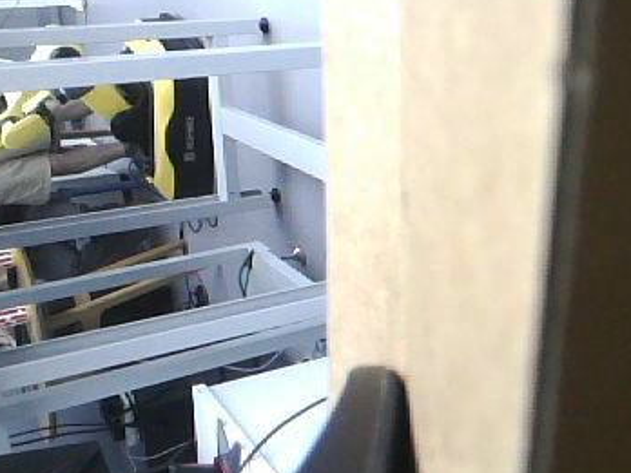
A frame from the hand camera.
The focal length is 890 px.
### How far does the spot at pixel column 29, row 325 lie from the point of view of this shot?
3.41 meters

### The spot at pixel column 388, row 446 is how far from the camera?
0.09 meters

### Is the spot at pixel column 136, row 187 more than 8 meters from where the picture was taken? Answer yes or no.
no

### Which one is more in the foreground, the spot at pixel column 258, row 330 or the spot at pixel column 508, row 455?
the spot at pixel column 508, row 455

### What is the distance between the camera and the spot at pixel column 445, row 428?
0.09 meters

